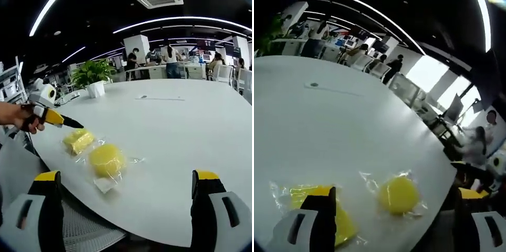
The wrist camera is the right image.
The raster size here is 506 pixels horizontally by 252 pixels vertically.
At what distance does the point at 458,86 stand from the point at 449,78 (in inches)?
20.75

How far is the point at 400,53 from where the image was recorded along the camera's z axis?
16.449ft

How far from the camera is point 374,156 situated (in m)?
0.280

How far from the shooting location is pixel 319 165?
184 mm

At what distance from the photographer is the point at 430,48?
10.875 ft

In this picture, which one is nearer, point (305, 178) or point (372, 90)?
point (305, 178)

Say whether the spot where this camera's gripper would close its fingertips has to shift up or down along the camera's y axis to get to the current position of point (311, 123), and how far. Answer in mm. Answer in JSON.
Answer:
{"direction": "up", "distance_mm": 71}

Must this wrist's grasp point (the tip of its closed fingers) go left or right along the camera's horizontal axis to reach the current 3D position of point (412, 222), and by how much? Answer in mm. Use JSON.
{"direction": "right", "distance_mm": 49}

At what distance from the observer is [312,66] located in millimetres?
481

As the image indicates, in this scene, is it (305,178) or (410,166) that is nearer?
(305,178)

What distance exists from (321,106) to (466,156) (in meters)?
1.649

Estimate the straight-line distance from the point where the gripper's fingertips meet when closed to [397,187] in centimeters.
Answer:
9.4

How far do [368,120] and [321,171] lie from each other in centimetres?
24.7

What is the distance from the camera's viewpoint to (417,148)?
1.433 ft

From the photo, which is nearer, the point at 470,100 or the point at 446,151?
the point at 446,151

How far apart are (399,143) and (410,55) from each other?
5836 millimetres

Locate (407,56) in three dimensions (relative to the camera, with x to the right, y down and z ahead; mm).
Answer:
(1263, -3588, 4786)

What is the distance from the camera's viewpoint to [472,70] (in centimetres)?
44.8

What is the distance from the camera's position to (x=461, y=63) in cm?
251.2

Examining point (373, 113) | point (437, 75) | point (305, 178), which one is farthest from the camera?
point (437, 75)

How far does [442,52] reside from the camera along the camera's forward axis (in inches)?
114.42

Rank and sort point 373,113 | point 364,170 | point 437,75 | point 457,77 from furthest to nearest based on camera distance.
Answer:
point 437,75 > point 457,77 > point 373,113 > point 364,170

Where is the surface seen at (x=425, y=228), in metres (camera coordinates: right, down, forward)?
(0.099, 0.245, 0.164)

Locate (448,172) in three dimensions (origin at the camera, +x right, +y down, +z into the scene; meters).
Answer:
(0.318, 0.219, 0.421)

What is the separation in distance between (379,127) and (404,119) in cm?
24.3

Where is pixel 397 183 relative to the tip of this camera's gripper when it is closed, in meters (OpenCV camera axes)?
(0.018, 0.053, 0.078)

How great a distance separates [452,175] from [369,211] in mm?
468
